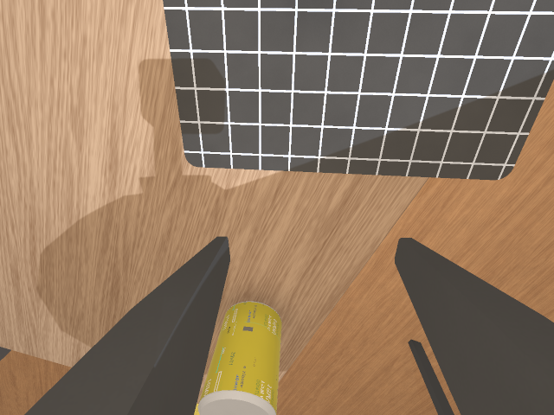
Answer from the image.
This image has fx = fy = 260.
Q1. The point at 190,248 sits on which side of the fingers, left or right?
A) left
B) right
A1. A

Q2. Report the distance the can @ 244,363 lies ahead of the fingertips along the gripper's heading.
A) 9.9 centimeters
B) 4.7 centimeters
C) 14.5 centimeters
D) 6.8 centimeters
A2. D

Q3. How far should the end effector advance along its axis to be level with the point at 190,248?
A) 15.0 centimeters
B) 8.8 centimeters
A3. A

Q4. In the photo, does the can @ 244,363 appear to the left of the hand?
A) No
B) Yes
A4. B

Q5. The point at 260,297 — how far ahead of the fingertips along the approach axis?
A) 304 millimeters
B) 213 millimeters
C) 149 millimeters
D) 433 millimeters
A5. C

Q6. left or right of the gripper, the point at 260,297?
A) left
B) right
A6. A

